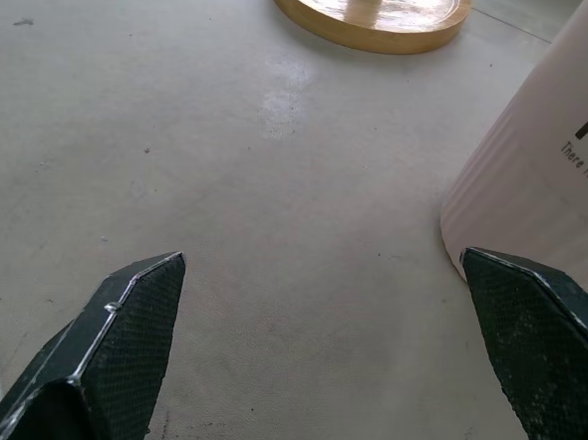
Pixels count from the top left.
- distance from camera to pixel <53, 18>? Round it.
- 21 centimeters.
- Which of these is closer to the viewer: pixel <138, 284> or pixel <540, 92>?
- Pixel <138, 284>.
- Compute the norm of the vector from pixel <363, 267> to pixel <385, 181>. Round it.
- 4 centimeters.
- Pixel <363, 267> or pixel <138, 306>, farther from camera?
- Pixel <363, 267>.
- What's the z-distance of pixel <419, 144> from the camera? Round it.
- 19 centimeters.
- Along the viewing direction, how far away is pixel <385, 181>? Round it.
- 17 centimeters.
